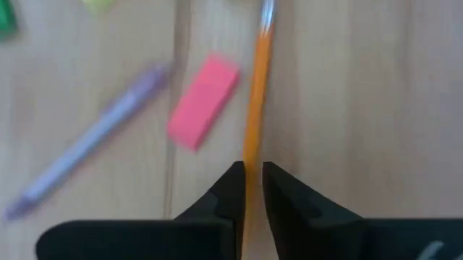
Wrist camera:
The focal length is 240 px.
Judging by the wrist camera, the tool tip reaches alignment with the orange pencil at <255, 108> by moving up.
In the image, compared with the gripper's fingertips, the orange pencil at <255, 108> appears higher.
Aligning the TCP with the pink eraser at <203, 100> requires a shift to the left.
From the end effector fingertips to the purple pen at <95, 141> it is 9 centimeters.
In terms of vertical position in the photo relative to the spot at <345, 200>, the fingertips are further up.
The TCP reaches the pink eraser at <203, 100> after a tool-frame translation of 3 centimeters left, 3 centimeters up and 3 centimeters forward.
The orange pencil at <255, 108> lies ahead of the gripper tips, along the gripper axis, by 2 centimeters.
